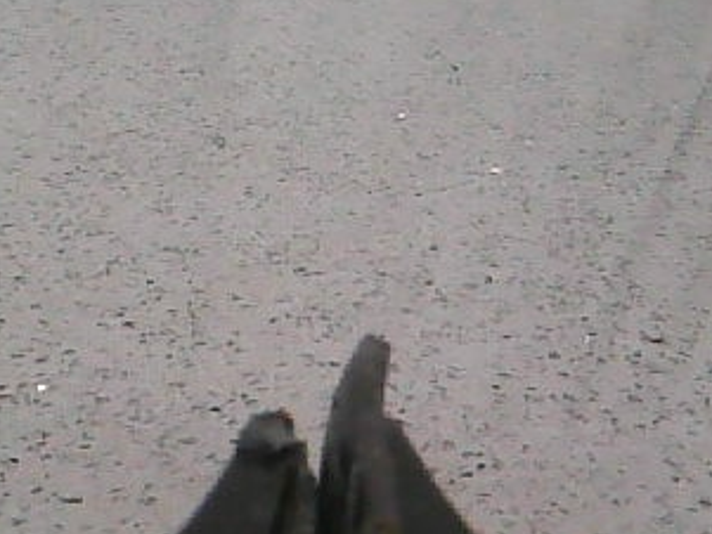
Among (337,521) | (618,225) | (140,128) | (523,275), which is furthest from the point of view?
(140,128)

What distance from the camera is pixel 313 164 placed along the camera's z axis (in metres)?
0.36

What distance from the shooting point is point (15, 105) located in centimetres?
37.5

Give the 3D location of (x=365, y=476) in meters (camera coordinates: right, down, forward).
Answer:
(0.001, 0.019, 0.104)

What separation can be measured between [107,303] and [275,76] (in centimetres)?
17.1

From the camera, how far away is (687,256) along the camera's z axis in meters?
0.34

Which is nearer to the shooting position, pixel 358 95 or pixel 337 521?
pixel 337 521

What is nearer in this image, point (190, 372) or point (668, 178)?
point (190, 372)

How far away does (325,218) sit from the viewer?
0.33 meters

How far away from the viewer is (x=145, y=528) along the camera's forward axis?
21.3 cm

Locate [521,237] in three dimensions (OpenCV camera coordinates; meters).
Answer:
(0.048, -0.009, 0.334)

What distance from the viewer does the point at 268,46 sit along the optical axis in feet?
1.49

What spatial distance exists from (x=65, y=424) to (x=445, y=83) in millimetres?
245

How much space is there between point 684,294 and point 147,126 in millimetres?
174

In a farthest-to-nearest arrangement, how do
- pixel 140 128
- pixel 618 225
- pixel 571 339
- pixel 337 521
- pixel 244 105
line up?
pixel 244 105 > pixel 140 128 > pixel 618 225 > pixel 571 339 > pixel 337 521

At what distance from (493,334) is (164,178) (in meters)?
0.11

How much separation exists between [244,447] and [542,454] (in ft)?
0.47

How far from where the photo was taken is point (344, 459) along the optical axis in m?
0.11

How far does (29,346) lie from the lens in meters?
0.26

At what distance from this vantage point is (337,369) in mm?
264

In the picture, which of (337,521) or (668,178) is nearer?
(337,521)

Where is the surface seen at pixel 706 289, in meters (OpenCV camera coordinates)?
(0.095, 0.006, 0.319)

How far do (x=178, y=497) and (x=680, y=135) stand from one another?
264 millimetres
